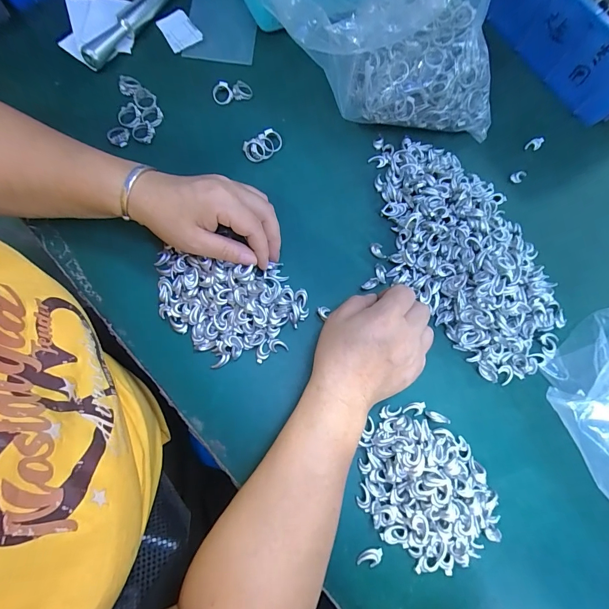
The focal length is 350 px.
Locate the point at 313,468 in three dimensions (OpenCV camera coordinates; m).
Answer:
(0.006, 0.115, 0.246)

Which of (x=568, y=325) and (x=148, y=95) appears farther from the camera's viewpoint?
(x=148, y=95)

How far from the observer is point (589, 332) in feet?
1.15

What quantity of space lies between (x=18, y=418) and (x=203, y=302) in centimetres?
16.1

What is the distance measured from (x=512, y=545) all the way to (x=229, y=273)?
1.106 ft

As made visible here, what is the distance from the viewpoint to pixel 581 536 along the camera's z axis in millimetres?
304

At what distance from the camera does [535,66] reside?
1.418ft

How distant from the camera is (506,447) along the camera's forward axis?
318 mm

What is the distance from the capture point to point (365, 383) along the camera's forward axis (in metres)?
0.28

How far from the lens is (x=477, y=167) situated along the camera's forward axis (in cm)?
39.3

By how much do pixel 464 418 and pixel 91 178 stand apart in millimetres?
390

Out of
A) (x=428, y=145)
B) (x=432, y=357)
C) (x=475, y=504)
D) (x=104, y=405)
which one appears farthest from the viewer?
(x=428, y=145)

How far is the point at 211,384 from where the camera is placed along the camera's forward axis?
12.38 inches

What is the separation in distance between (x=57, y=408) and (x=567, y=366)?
0.42 m

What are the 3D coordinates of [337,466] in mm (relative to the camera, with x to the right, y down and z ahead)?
(24, 117, 254)

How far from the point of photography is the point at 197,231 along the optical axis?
0.30 metres

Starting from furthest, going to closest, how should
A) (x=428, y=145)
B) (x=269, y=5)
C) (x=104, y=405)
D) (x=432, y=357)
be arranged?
(x=269, y=5), (x=428, y=145), (x=432, y=357), (x=104, y=405)

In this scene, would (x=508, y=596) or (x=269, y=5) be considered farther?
(x=269, y=5)

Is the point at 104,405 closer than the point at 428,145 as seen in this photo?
Yes

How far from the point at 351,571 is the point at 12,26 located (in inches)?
26.30

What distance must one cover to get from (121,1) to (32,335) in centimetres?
47.3

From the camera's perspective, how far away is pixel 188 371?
0.32 meters

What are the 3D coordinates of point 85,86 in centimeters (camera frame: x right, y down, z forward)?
(-25.4, -25.3, 40.6)
